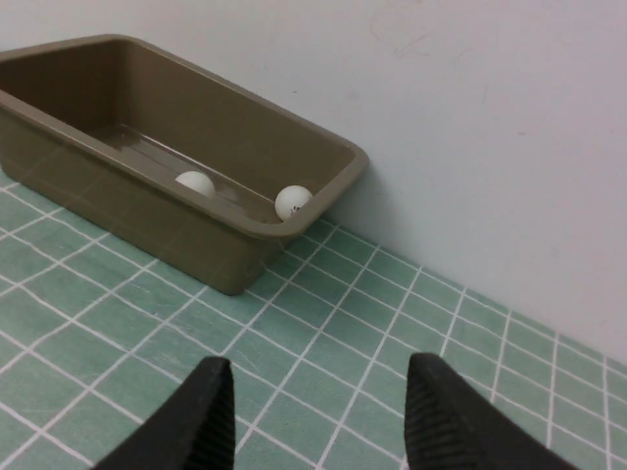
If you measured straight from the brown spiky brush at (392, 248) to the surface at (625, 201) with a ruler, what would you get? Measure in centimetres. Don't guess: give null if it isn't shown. null
